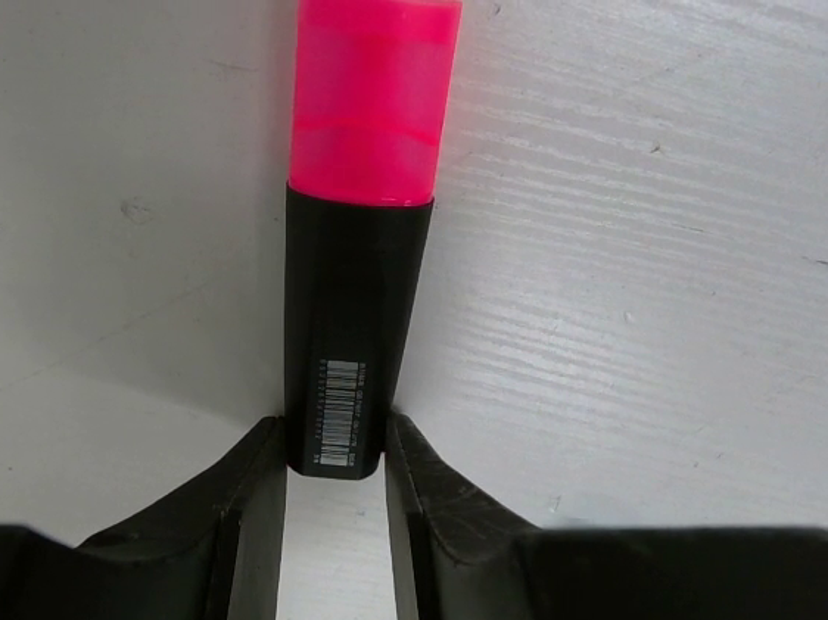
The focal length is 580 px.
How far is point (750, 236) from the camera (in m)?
0.118
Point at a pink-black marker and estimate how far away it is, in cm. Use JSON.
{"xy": [374, 58], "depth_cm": 9.0}
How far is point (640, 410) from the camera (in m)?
0.144
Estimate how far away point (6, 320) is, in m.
0.133
